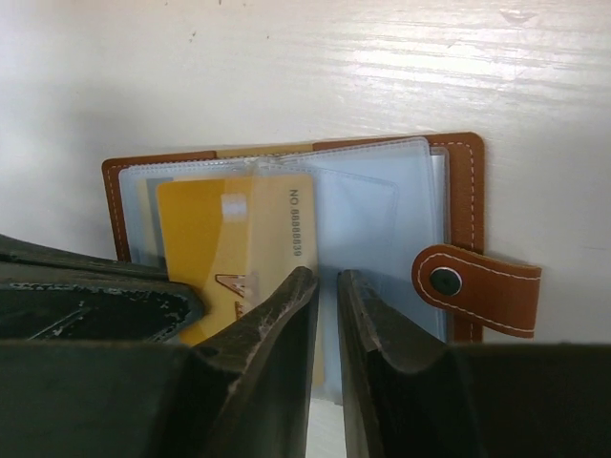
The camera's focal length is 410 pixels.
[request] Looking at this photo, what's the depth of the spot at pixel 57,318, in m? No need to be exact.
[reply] 0.14 meters
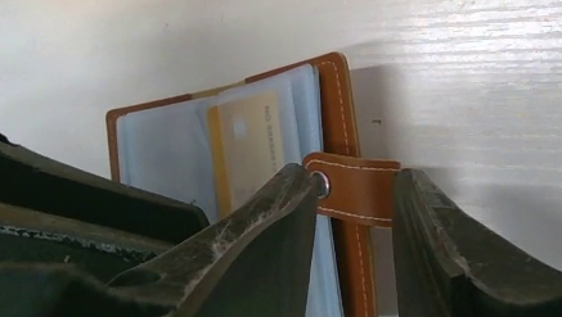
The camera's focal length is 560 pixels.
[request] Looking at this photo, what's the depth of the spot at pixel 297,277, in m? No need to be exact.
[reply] 0.12 meters
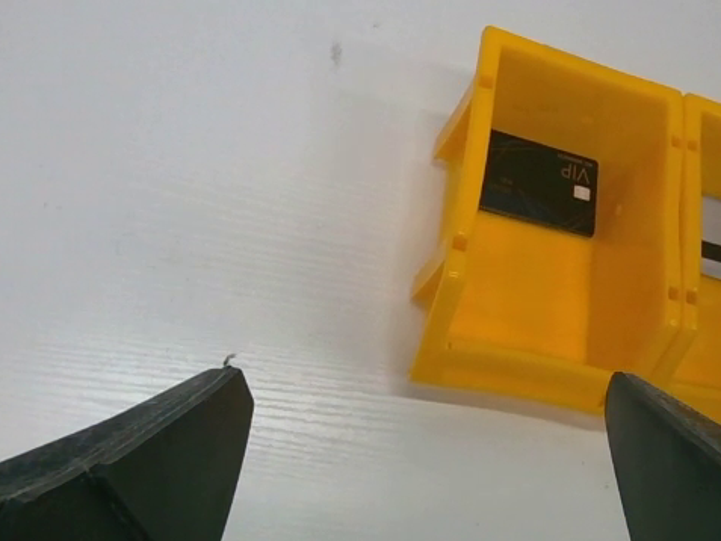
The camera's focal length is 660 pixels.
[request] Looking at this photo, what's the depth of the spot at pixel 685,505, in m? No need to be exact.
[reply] 0.09 meters
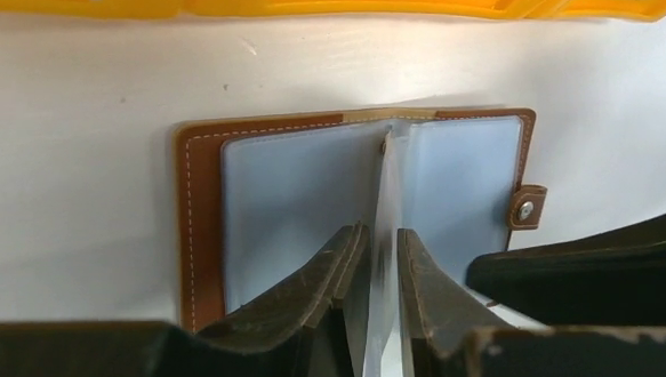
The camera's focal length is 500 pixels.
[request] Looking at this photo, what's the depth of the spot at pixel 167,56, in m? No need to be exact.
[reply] 0.14 meters
